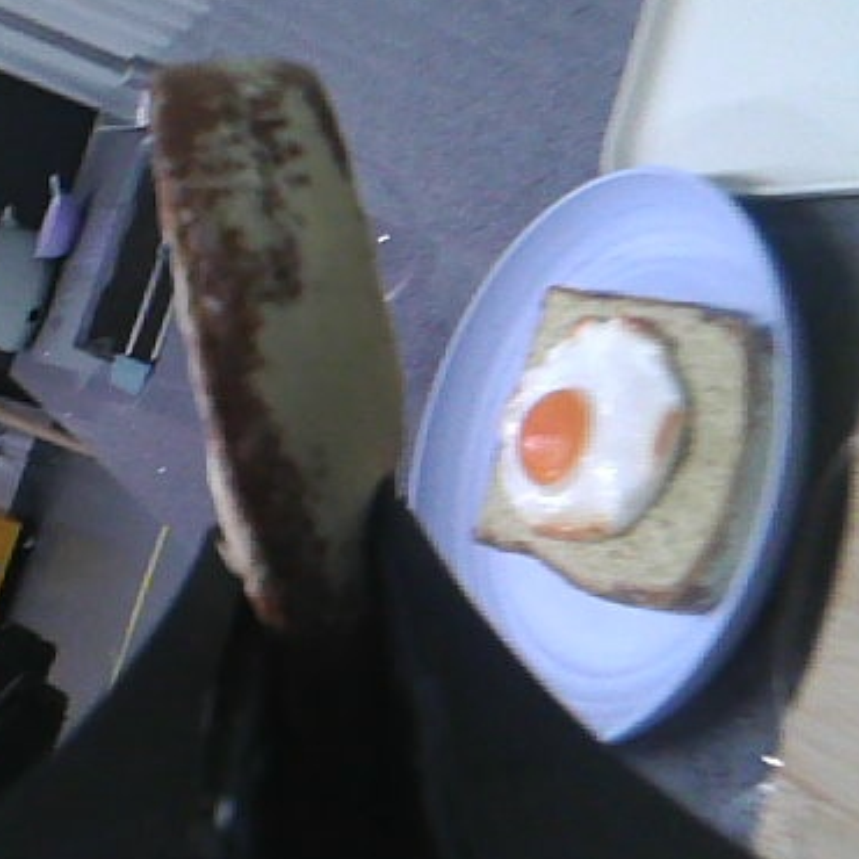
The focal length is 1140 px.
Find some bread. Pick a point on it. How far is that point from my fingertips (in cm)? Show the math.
Where the fingertips would meet: pixel (324, 604), depth ≈ 11.7 cm
Bread: pixel (284, 316), depth ≈ 9.3 cm
Ahead = object depth - fingertip depth = 9.3 - 11.7 = -2.4 cm
Right of the fingertips ≈ -0.4 cm
Down from the fingertips ≈ -3.0 cm
Distance = √(ahead² + right² + down²) = √((-2.4)² + (-0.4)² + (-3.0)²) = 3.9 cm
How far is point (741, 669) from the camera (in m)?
0.350
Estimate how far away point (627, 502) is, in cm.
37.3
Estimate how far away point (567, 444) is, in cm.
40.7
